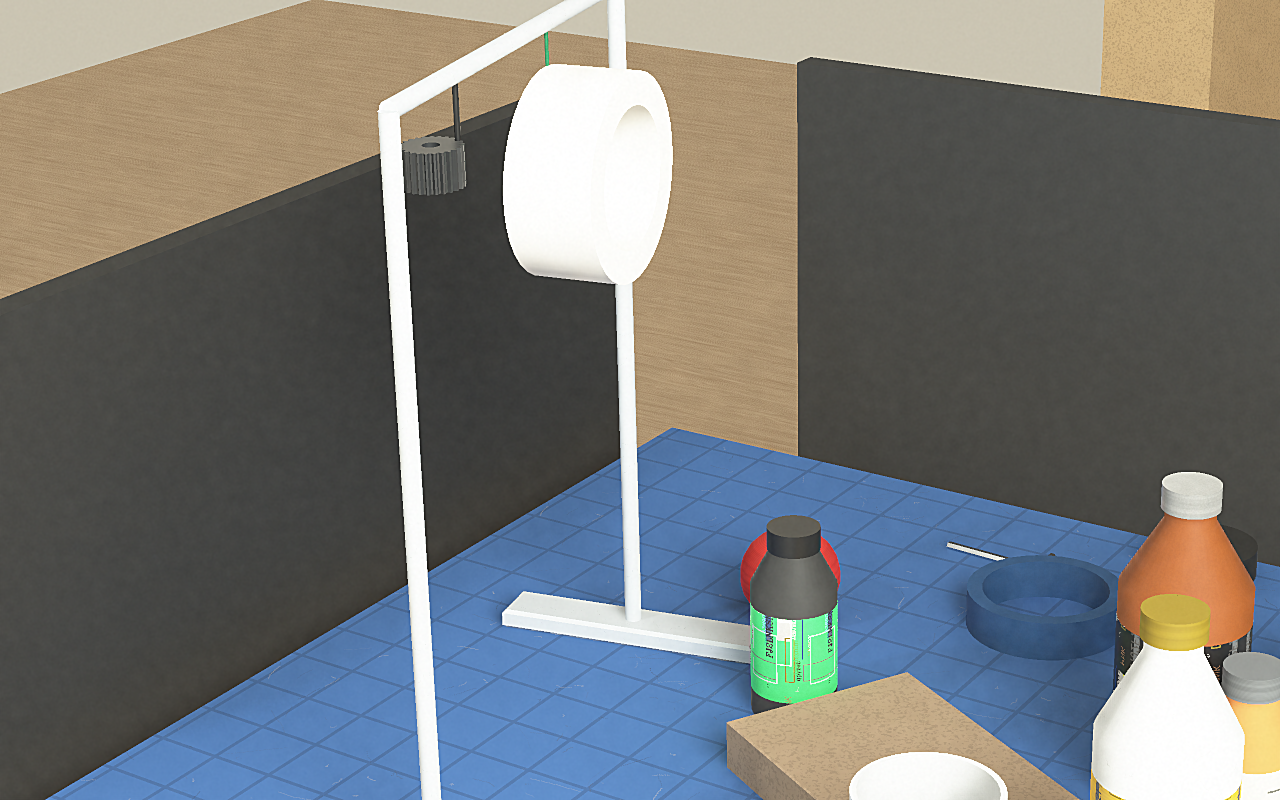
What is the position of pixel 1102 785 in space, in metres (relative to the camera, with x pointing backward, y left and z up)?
(-1.135, -0.205, -0.171)

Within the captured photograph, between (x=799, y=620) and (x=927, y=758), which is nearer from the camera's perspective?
(x=927, y=758)

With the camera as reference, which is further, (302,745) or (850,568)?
(850,568)

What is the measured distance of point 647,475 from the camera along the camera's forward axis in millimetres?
1774

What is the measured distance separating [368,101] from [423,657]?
5.276 metres

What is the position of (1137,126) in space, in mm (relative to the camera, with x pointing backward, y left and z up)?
(-1789, -348, 191)

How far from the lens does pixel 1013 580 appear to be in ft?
5.167

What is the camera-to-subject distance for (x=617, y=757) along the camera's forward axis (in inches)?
55.50

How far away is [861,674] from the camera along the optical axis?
1.493 meters

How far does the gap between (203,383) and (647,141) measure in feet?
1.040

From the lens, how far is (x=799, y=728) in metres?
1.375

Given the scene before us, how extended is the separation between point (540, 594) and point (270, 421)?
0.196 meters

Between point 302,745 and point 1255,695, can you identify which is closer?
point 1255,695

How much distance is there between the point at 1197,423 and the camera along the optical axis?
1837 millimetres

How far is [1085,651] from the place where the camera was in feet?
4.937

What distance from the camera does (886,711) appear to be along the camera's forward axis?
139.0 cm

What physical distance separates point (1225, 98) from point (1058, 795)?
86.17 inches

